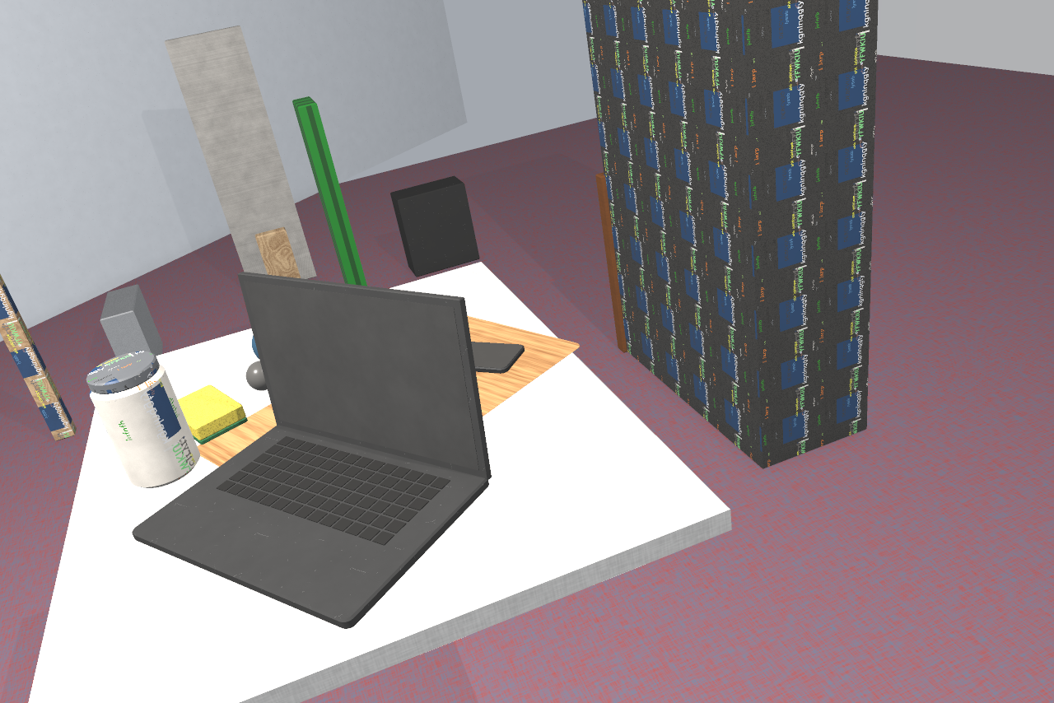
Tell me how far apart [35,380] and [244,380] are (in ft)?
6.531

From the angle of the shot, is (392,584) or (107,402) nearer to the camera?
(392,584)

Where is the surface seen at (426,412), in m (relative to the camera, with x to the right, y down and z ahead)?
(-0.109, 0.067, 0.912)

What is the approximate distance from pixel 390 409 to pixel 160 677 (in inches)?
13.66

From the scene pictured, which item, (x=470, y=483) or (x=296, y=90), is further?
(x=296, y=90)

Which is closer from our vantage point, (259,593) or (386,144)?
(259,593)

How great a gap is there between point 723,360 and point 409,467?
1.368 metres

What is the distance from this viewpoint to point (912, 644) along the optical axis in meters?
1.595

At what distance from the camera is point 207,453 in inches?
42.08

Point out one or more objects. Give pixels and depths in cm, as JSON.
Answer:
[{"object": "laptop", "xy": [340, 449], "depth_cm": 100.4}]

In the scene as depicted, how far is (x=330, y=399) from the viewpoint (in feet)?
3.274

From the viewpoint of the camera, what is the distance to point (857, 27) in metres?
1.726

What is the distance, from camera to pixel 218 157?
3594 mm

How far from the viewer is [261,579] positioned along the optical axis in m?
0.815

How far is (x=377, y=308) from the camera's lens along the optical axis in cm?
89.0

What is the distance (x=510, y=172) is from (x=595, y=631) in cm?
363.8

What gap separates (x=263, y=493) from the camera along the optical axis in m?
0.945

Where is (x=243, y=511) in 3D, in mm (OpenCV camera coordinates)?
(-312, 176, 922)
